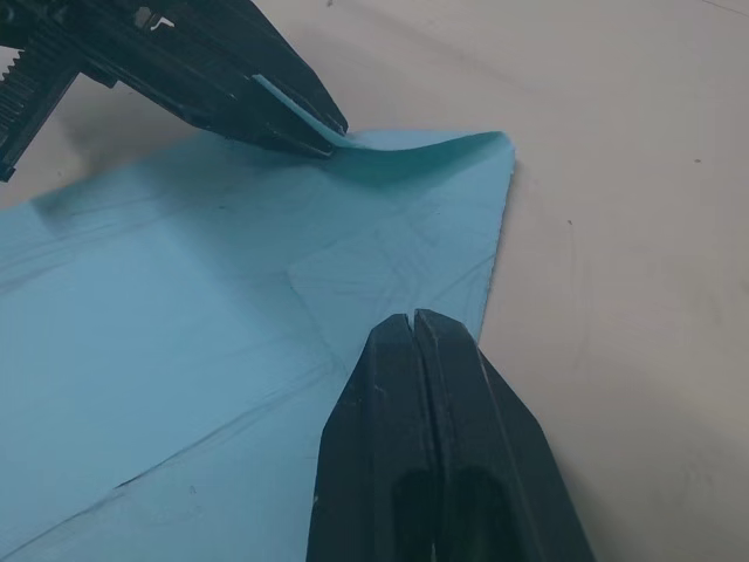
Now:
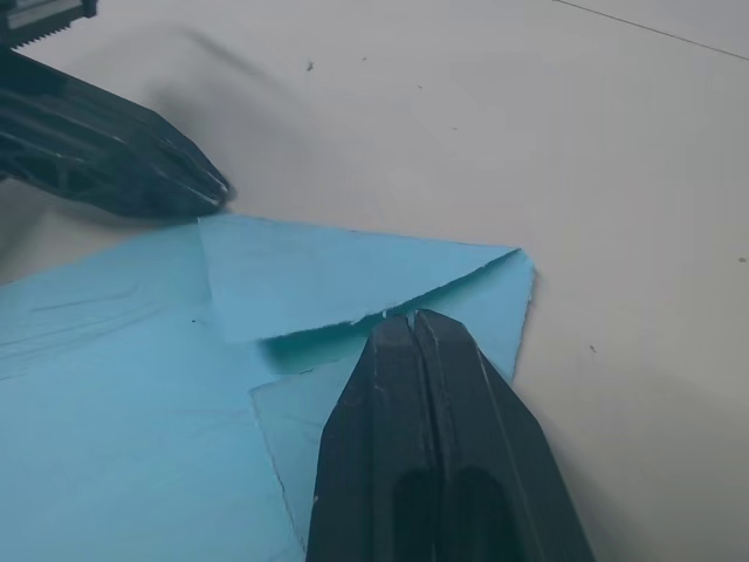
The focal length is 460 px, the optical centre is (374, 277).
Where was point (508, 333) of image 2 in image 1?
[473, 203]
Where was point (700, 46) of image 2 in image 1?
out of view
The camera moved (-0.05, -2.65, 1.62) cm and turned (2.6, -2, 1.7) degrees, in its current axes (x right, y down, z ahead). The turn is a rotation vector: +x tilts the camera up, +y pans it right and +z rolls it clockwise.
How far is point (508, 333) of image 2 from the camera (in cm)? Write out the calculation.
In image 1: (473, 203)
Lens distortion: small
Without the rotation = (473, 203) rotated by (-2.6, 2, -1.7) degrees = (487, 221)
Shift in y = 221 - 333 = -112 px
Pixels from centre = 221 - 277 = -56 px
Depth = (focal length * move down - pixels from centre * move ahead) / shift = (460 * (-2.65) - (-56) * 1.62) / (-112) = (-1219 - (-90.72)) / (-112) = -1128.28 / (-112) = 10.1 cm
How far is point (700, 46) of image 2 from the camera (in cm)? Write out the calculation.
In image 1: out of view, so can't triangulate
Depth ~ 15.1 cm
